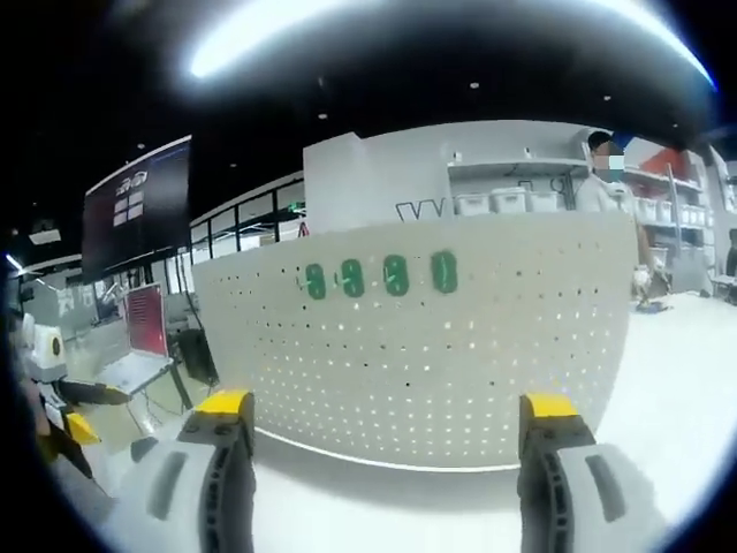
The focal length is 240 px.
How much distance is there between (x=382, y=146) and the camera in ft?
8.709

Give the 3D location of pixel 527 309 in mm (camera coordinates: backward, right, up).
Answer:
(-227, 155, -28)

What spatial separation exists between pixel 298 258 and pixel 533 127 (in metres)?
3.207

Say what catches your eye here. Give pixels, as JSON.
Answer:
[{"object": "laptop", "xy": [138, 346]}]

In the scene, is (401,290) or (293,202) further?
(293,202)

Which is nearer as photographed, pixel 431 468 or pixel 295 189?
pixel 431 468

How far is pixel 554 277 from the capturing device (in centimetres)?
21.3

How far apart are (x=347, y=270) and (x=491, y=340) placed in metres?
0.181

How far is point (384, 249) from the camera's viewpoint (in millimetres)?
262

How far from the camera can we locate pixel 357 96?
1892 millimetres

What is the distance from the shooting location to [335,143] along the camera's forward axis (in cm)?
267.3

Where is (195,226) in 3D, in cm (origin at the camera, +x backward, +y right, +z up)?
(-457.6, -463.1, 139.6)

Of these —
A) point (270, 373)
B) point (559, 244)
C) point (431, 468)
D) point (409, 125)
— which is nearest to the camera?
point (559, 244)

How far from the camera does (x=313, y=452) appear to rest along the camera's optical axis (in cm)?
36.0

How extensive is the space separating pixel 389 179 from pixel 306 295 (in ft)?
8.853

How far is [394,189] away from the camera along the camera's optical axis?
269.6 centimetres

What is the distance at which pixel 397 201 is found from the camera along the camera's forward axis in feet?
8.882
